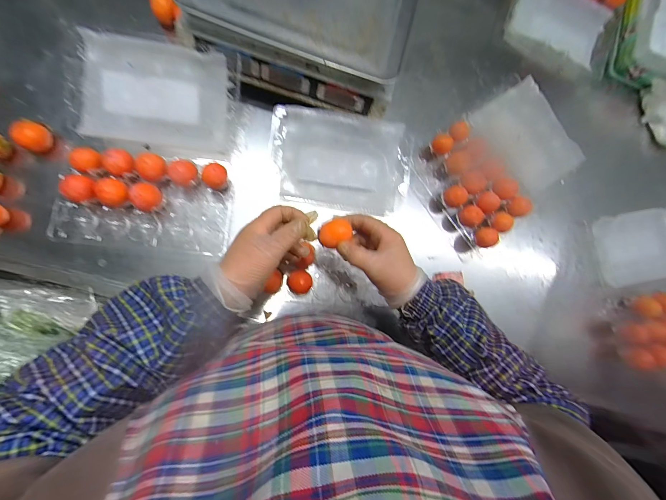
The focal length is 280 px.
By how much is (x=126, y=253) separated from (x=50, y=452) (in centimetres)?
29.3

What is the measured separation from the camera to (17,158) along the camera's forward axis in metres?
0.44

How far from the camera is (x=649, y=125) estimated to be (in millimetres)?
618

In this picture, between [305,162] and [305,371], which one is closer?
[305,371]

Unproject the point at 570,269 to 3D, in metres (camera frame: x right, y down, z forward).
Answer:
(0.479, 0.040, 0.566)

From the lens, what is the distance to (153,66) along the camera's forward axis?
417 millimetres

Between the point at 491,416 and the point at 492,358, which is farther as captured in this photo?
the point at 492,358

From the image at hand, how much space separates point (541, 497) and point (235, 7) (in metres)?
0.59

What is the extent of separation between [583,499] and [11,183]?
0.75 metres

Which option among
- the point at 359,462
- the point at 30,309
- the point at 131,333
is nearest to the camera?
the point at 359,462

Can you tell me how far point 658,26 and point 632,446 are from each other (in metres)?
0.83

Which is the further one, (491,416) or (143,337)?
(143,337)

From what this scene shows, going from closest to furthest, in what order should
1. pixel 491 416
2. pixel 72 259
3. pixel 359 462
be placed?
pixel 359 462
pixel 491 416
pixel 72 259

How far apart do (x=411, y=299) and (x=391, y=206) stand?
21.4 cm

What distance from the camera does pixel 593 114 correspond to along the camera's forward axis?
67.5 cm

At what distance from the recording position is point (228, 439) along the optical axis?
0.17 metres

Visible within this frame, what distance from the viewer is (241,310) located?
285mm

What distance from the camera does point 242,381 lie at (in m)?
0.20

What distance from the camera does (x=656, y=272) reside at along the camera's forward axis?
1.904 ft

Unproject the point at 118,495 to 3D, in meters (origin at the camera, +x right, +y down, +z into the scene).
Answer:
(-0.110, 0.126, 0.144)

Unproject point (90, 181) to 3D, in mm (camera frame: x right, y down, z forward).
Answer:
(-345, -97, 400)

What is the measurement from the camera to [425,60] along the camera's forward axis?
0.56m

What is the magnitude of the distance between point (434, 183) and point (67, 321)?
567 millimetres
